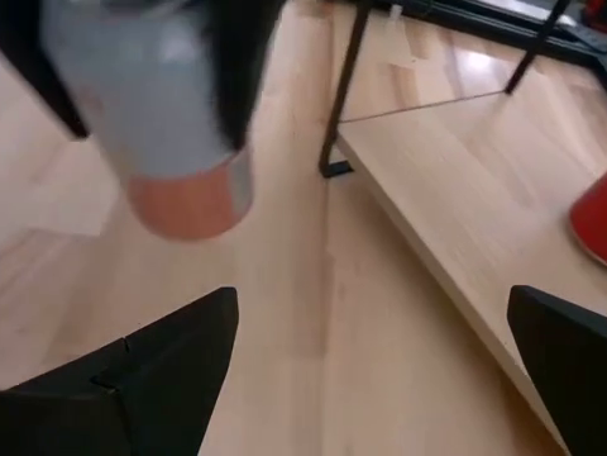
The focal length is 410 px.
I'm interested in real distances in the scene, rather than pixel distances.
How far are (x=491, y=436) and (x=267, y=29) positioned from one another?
23.4 cm

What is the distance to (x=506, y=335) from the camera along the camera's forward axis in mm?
213

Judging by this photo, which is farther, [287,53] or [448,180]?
[287,53]

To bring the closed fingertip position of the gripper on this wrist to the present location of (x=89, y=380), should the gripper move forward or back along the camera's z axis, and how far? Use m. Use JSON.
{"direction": "back", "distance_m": 0.045}

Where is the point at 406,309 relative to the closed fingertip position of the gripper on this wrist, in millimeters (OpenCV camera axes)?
(47, 34, 154)

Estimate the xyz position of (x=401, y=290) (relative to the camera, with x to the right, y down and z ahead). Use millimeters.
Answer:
(66, 42, 270)

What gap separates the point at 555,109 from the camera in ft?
1.521

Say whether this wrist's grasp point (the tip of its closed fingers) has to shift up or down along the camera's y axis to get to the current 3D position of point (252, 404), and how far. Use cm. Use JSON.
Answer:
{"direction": "down", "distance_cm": 7.1}

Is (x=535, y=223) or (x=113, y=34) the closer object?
(x=113, y=34)

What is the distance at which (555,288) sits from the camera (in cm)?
24.0

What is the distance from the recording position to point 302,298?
25.4cm

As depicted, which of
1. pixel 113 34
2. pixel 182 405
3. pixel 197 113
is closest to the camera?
pixel 182 405

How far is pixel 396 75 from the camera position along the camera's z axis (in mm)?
437

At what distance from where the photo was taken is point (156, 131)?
15.5cm

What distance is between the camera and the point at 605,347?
0.068m

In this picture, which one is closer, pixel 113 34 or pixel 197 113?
pixel 113 34

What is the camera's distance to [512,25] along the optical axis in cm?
54.4

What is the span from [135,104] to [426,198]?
0.598 ft

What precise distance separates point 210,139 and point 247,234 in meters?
0.116

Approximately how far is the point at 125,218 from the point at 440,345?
211 millimetres

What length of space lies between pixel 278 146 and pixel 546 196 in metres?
0.209

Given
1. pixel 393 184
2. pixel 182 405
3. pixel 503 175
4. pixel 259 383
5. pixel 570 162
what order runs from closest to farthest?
pixel 182 405, pixel 259 383, pixel 393 184, pixel 503 175, pixel 570 162

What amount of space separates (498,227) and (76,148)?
28.7cm

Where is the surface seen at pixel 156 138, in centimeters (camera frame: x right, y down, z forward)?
(-5.4, -3.3, 15.8)

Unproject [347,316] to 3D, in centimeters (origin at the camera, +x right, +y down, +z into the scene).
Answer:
(2.7, 5.4, 25.2)

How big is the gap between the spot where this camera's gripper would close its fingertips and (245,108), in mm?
92

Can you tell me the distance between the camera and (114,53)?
0.442 feet
